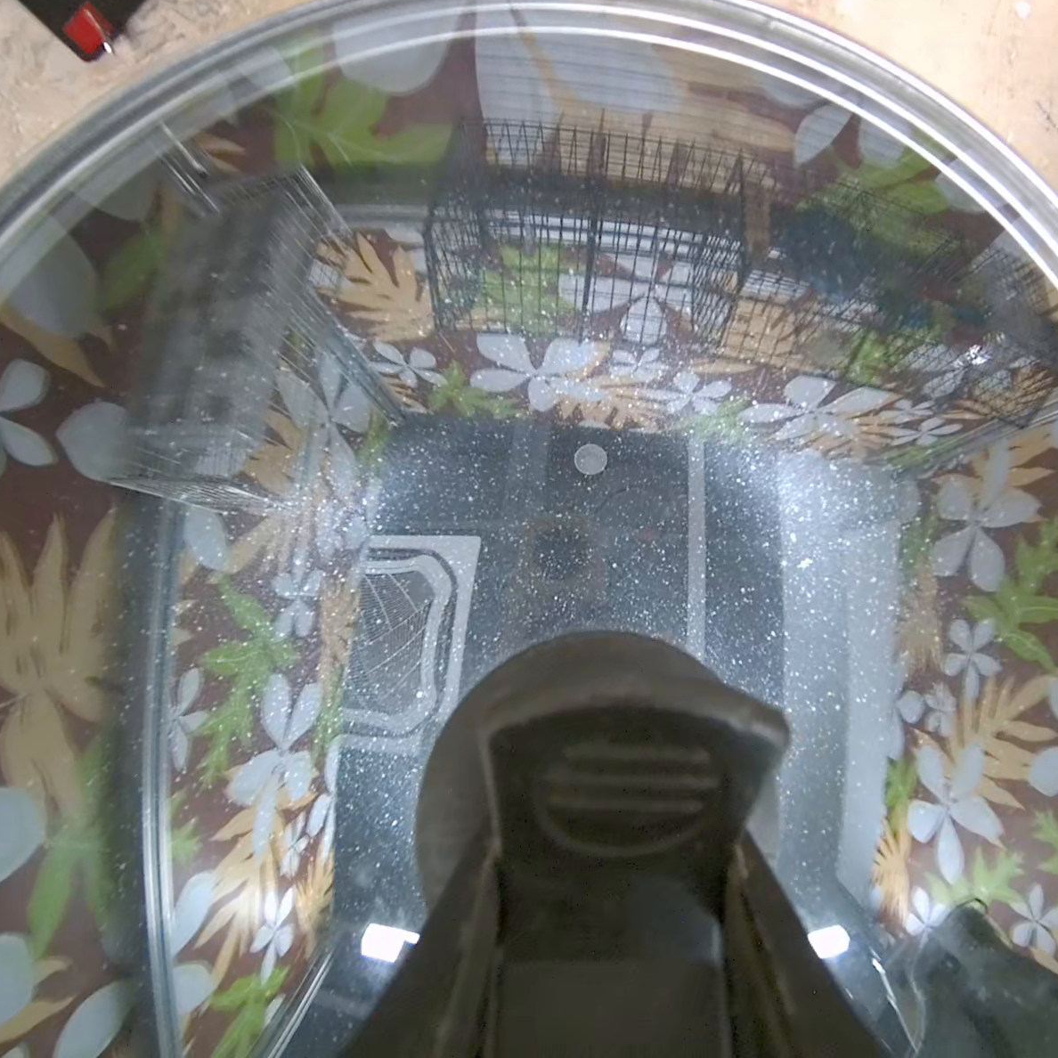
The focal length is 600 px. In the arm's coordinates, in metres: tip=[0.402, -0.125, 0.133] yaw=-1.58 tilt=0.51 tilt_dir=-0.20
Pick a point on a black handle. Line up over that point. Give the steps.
Black handle: at (604, 729)
Going straight down, the gripper lands at: (617, 854)
Error right in the image ≈ -0.004 m
Error up in the image ≈ 0.026 m
Image right, in the arm's axes = (cos(yaw), sin(yaw)) = (cos(-1.58), sin(-1.58)) = (-0.009, -1.000)
Image up, in the arm's axes = (-sin(yaw), cos(yaw)) = (1.000, -0.009)
Move = error right × image right + error up × image up = -0.004 × (-0.009, -1.000) + 0.026 × (1.000, -0.009) = (0.026, 0.004) m
New position = tip + move = (0.402, -0.125) + (0.026, 0.004) = (0.428, -0.121) m
Distance to move = √(0.026² + 0.004²) = 0.026 m
Lined up before the move (within 0.02 m)? 0.026 ≥ 0.02, so no
